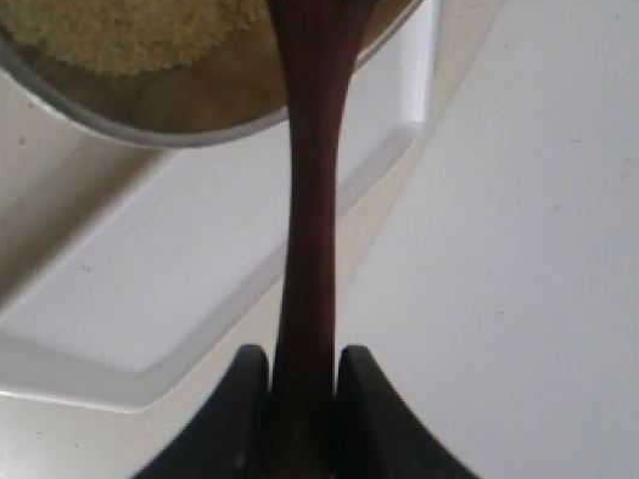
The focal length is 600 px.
Of the two, pixel (571, 238) and pixel (84, 133), the one nearest the camera is pixel (84, 133).
Of the two, pixel (455, 196) and pixel (432, 439), the one nearest the camera is pixel (432, 439).
Of the two, pixel (17, 375) and pixel (239, 34), the one nearest the camera is pixel (239, 34).
The distance between the lens and pixel (525, 291) is 457 mm.
The actual distance between pixel (239, 34) and pixel (525, 291) is close to 375 mm.
The real-world distance between pixel (84, 133) and pixel (17, 375) is approximately 112 mm.
Pixel (455, 196) and pixel (571, 238) sit about 89 mm from each other.
